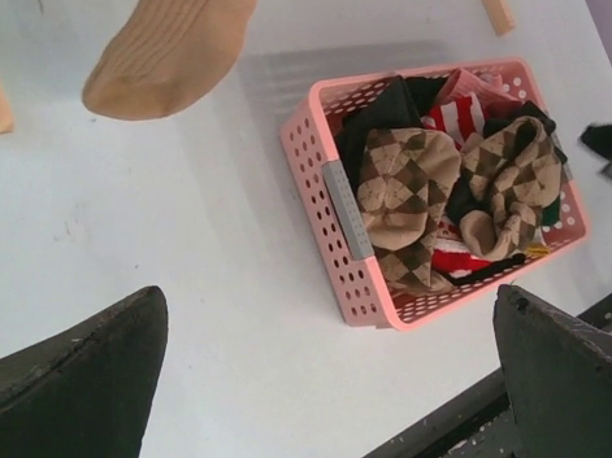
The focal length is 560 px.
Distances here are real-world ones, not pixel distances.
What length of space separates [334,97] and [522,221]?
0.640 feet

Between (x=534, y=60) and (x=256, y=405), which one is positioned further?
(x=534, y=60)

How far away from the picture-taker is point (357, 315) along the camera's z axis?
475 mm

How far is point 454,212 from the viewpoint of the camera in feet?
1.591

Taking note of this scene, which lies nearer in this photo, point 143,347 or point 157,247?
point 143,347

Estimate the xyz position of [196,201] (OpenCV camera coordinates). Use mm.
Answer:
(-88, -22, 461)

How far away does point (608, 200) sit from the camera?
0.754 m

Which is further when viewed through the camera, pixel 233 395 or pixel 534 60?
pixel 534 60

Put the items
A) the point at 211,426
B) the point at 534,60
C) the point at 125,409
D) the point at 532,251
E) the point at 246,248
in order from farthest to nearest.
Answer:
the point at 534,60 > the point at 532,251 > the point at 246,248 > the point at 211,426 > the point at 125,409

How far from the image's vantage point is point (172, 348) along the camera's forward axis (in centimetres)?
42.4

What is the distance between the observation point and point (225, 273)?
1.503ft

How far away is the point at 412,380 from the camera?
0.524 metres

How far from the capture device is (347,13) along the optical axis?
1.945 ft

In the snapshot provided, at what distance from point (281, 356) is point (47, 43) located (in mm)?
305

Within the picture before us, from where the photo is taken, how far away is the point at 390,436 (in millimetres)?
498

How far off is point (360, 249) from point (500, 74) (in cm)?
29.9

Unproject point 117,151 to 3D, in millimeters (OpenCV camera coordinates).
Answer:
(-145, -60, 440)

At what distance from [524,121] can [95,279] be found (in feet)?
1.244

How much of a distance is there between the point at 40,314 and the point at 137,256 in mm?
76

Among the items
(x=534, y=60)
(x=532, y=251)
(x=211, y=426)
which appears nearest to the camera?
(x=211, y=426)

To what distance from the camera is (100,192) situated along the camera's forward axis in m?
0.426

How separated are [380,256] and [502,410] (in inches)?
9.50

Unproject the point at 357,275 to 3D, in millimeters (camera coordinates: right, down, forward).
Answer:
(43, 38, 455)
